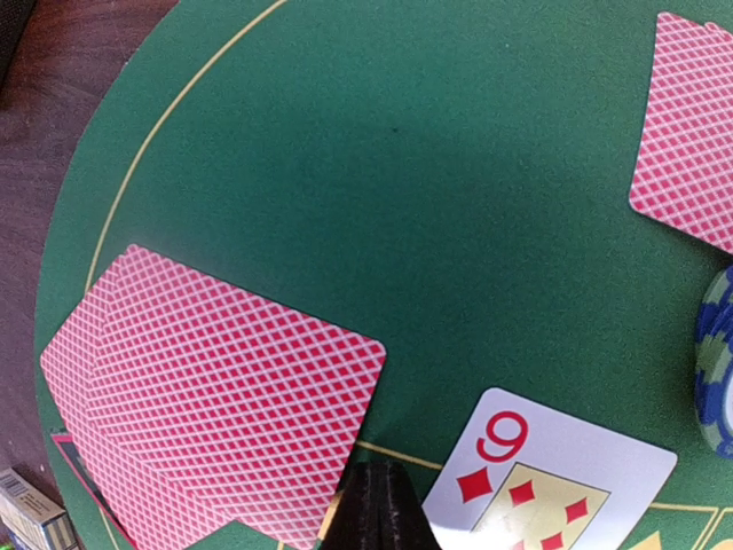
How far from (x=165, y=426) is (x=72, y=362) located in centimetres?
5.1

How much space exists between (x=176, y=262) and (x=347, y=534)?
8.5 cm

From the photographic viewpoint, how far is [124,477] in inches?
3.84

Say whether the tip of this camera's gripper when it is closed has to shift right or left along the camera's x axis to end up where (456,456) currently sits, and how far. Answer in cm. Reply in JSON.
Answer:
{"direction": "right", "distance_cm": 1.9}

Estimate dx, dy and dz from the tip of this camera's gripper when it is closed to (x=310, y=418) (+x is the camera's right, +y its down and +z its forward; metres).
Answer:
(-0.017, -0.018, 0.000)

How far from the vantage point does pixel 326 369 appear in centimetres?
9.3

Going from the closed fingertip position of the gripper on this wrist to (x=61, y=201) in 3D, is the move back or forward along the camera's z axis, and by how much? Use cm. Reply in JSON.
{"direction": "forward", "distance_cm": 2.5}

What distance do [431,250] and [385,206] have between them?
1.5cm

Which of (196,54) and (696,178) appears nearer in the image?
(696,178)

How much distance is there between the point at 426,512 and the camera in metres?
0.09

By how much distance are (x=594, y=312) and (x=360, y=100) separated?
0.08 m

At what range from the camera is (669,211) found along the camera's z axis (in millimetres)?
74

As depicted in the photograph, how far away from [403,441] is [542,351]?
0.04m

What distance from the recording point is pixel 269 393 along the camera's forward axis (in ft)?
0.31

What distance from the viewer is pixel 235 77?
98mm

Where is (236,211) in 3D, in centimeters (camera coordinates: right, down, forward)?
(-3.6, -1.6, 9.9)

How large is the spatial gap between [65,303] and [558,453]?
0.17 meters

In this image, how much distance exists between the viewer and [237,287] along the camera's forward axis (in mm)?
100

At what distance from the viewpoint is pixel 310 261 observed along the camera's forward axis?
95 mm

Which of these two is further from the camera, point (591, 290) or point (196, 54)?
point (196, 54)

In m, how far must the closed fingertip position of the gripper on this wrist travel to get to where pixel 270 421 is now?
0.03

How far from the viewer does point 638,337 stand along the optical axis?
7.8 centimetres

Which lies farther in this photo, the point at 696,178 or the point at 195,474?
the point at 195,474

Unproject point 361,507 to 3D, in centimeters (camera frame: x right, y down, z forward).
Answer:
(-0.2, 4.8, 7.0)

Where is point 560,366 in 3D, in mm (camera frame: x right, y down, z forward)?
(45, 22, 83)
